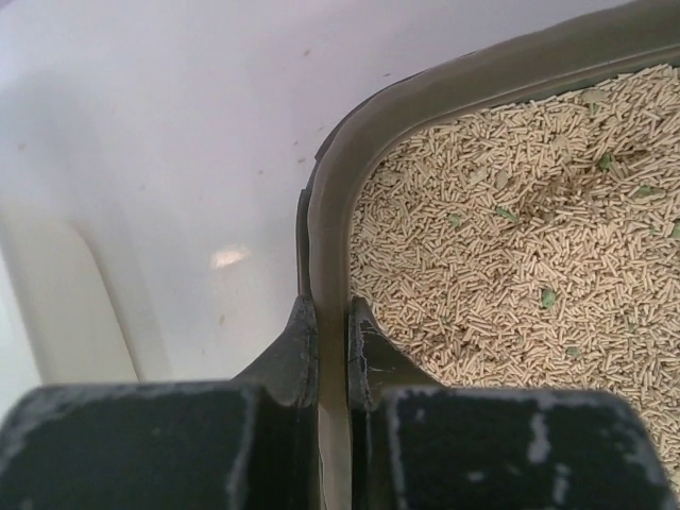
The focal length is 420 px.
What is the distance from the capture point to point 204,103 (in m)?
0.259

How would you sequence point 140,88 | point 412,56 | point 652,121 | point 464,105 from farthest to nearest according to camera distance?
point 140,88
point 412,56
point 652,121
point 464,105

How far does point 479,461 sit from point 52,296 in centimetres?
25.2

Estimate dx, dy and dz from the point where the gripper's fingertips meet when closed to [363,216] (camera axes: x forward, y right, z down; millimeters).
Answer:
(51, 12, -38)

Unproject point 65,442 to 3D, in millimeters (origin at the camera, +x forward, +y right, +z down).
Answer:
(31, -21, 14)

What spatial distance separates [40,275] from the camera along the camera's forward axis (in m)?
0.218

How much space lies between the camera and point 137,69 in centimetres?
27.3

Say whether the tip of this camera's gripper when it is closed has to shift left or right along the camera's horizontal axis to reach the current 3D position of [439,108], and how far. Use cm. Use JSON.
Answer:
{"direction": "right", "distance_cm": 3.0}

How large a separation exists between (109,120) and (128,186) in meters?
0.048

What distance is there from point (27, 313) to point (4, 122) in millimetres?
191

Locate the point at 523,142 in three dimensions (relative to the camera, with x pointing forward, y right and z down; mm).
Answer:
(190, 83, -52)

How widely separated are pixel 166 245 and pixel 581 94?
24.5cm

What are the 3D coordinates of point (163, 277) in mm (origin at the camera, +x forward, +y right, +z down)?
(268, -117, 14)

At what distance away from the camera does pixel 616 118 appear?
181 millimetres

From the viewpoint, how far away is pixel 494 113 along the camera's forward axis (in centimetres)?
19.0

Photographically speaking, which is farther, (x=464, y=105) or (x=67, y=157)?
(x=67, y=157)

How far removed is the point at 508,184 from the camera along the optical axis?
19.4 centimetres

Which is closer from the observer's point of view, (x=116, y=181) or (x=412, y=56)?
(x=412, y=56)

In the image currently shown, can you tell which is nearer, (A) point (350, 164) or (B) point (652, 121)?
(A) point (350, 164)

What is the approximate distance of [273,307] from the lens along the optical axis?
0.247 metres

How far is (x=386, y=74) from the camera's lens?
229 millimetres

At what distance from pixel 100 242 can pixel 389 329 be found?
209 mm

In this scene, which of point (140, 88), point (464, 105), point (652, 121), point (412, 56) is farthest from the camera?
point (140, 88)

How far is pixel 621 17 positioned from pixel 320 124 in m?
0.156

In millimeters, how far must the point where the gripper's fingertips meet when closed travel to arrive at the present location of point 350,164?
53

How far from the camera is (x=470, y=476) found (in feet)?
0.098

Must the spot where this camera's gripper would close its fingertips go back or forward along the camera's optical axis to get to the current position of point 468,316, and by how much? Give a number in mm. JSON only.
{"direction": "forward", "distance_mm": 50}
